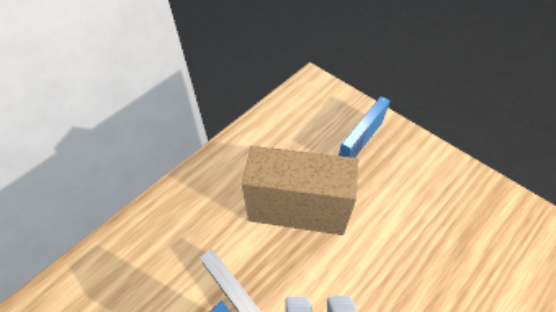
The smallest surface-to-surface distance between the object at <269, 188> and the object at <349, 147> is 32 mm.
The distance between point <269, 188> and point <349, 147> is 99 mm.
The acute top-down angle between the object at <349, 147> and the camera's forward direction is 37 degrees.
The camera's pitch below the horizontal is 54 degrees.
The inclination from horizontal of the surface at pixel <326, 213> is 90 degrees.
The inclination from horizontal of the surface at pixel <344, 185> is 0 degrees.
